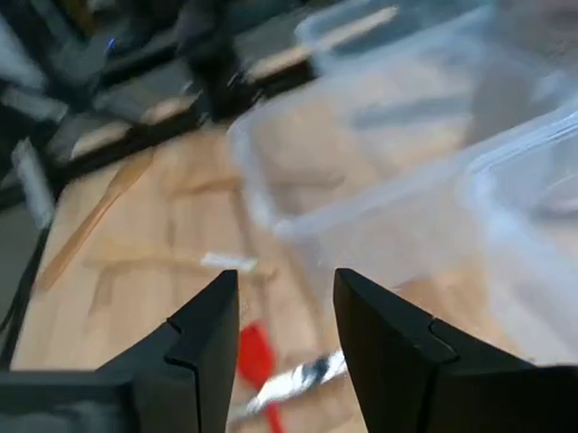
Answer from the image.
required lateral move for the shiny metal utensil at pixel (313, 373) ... Right
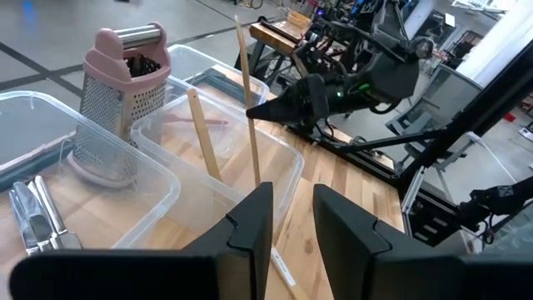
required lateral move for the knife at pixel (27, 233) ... Left
